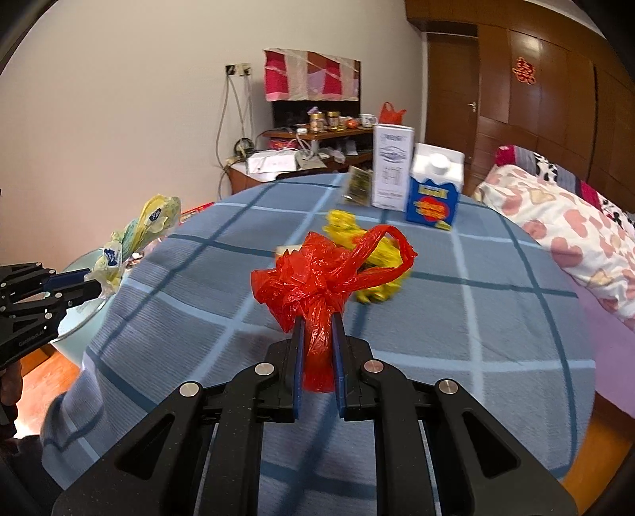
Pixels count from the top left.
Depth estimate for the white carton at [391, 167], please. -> ~32.8cm
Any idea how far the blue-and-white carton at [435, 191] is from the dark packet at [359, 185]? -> ~14.7cm
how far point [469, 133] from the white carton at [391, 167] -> ~363.7cm
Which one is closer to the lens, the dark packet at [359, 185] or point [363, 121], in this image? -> the dark packet at [359, 185]
